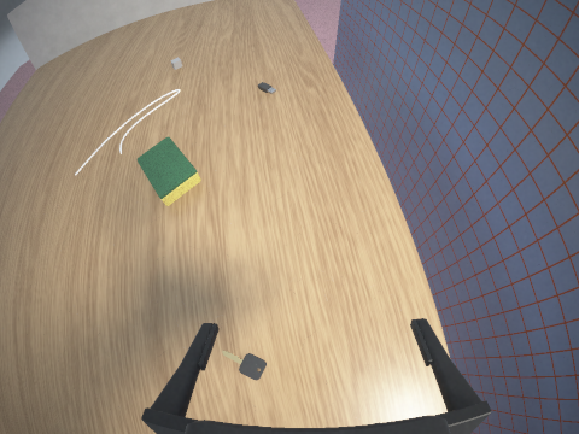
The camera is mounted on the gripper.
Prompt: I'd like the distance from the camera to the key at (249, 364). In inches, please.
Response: It's about 9.7 inches away.

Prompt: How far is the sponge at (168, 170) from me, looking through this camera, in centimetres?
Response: I'd say 33.0 centimetres.

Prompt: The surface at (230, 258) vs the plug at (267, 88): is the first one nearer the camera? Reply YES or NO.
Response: YES.

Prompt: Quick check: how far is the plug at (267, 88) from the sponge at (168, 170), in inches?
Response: Roughly 8.7 inches.

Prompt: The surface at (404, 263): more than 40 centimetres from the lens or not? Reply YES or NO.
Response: NO.

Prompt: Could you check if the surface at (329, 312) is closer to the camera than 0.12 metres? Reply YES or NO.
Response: NO.

